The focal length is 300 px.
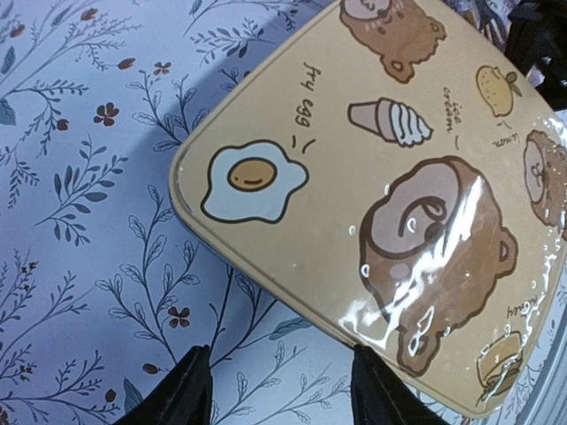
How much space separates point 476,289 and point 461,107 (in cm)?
8.3

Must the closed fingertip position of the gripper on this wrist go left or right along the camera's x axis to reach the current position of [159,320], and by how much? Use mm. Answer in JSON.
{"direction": "left", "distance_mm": 62}

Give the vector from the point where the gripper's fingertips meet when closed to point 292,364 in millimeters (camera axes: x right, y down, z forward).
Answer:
(6, 29, 49)

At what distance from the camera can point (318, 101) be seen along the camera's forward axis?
0.349 ft

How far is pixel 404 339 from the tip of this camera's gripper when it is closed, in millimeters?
47

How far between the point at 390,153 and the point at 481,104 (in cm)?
6.8

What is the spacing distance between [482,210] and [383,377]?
8.6 cm

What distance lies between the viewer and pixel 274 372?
14.0 centimetres

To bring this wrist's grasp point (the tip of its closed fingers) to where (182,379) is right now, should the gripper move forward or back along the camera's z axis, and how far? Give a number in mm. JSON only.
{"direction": "back", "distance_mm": 24}

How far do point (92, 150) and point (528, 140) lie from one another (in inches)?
9.62

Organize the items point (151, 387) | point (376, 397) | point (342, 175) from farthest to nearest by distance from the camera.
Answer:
point (151, 387) > point (342, 175) > point (376, 397)

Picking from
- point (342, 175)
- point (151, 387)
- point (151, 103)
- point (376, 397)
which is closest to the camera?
point (376, 397)

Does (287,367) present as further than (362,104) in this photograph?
Yes

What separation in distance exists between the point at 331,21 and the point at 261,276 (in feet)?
0.361

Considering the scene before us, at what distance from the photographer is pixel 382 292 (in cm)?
10.1

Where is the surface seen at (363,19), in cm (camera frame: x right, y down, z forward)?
(3.9, -8.8, 11.8)

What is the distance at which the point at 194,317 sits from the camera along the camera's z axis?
14.0 centimetres

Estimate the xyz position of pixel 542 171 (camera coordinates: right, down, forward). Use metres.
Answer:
(0.145, -0.020, 0.123)

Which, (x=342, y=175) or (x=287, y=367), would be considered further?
(x=287, y=367)

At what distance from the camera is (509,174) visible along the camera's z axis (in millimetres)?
119

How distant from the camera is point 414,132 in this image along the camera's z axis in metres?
0.112

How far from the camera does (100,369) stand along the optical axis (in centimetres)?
12.5

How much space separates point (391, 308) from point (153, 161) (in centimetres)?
13.6

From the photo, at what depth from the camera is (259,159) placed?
99 millimetres

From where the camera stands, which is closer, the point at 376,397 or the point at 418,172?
the point at 376,397

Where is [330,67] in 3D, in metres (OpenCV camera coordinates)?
(0.020, -0.056, 0.110)

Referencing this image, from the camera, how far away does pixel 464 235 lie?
109mm
